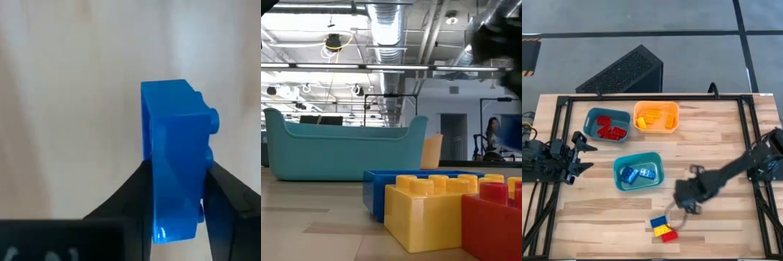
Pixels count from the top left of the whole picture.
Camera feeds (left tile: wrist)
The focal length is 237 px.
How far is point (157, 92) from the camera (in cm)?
9.2
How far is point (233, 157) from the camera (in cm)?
16.7
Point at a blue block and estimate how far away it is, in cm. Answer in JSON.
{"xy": [173, 145], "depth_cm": 8.0}
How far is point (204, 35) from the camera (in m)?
0.143
